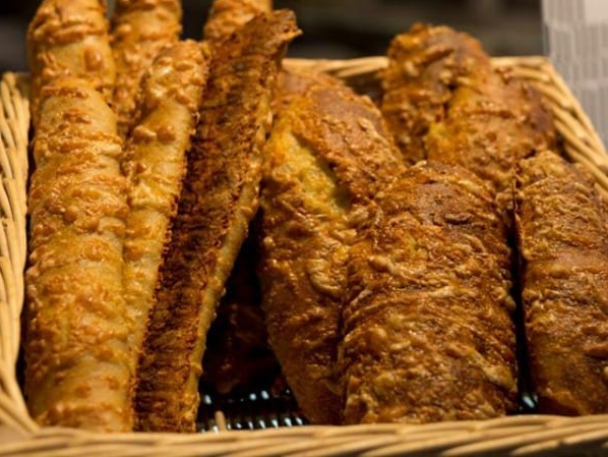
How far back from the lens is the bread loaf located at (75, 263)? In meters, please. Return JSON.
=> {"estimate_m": 0.758}
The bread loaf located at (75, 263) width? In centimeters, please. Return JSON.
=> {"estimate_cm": 4.8}
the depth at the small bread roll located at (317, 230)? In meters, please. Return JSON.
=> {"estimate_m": 0.816}
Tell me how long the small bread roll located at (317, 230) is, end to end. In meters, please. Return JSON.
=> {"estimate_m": 0.182}
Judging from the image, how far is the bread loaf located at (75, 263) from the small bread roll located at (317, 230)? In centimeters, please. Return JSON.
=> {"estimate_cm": 13.5}
